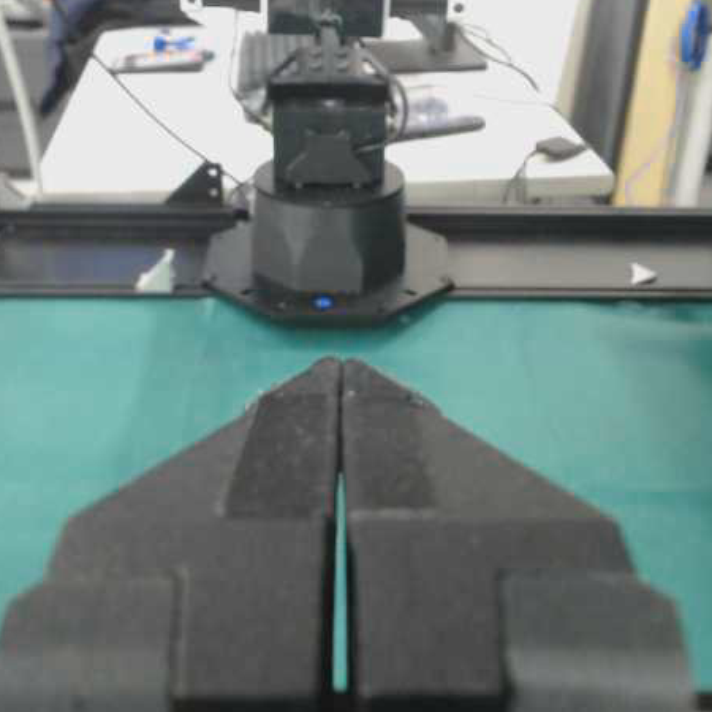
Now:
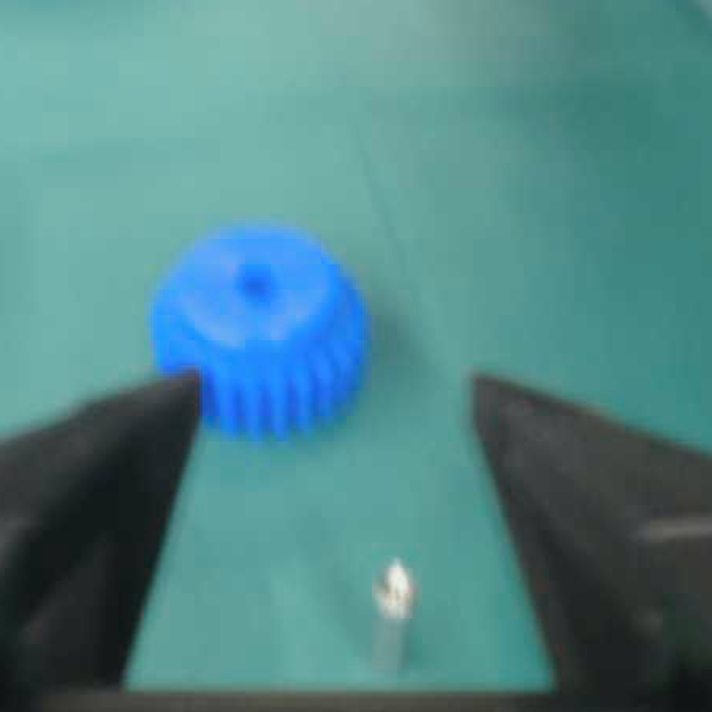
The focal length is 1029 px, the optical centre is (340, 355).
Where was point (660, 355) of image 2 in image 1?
out of view
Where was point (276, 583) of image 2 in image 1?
out of view
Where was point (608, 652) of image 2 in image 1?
on the gripper
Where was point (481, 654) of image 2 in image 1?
out of view
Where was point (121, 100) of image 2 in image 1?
hidden
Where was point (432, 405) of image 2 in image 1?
out of view
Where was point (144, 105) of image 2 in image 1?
hidden
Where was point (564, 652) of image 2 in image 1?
on the gripper
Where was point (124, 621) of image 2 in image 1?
on the gripper
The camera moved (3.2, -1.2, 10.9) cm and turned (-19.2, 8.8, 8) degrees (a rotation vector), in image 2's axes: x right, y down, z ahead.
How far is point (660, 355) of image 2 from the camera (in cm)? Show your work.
Match in image 1: out of view, so can't triangulate
Depth by eye ≈ 40.6 cm
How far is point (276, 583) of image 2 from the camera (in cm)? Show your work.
Match in image 1: out of view, so can't triangulate
Depth by eye ≈ 33.7 cm
